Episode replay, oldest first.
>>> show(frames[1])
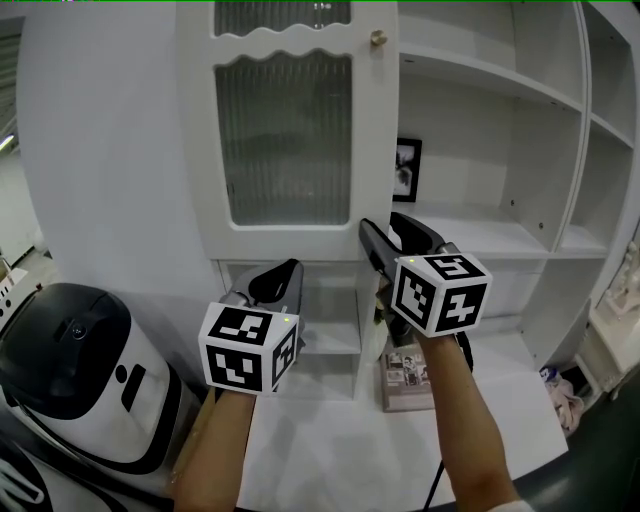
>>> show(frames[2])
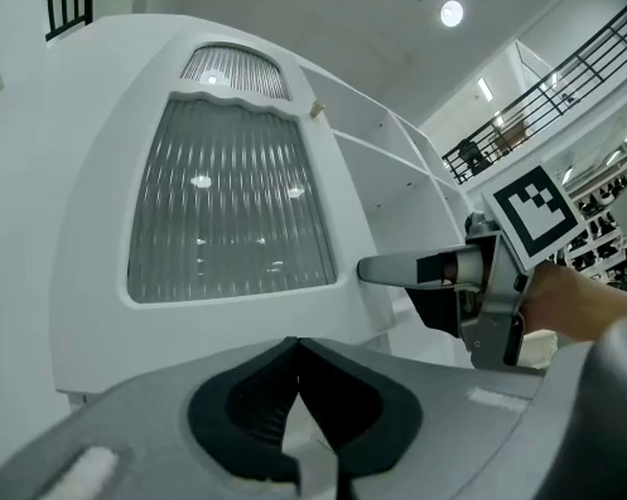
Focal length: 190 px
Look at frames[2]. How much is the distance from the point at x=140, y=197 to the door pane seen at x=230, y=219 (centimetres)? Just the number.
7.8
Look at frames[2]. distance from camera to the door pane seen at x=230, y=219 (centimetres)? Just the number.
15.3
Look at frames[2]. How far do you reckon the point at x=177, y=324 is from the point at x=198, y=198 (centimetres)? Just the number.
10.5
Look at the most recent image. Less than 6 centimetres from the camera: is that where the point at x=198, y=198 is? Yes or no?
no
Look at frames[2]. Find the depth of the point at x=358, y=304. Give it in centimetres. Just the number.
17.6
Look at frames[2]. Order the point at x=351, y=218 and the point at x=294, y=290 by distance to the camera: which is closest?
point at x=294, y=290
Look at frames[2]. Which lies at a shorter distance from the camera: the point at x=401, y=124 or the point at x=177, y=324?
point at x=177, y=324
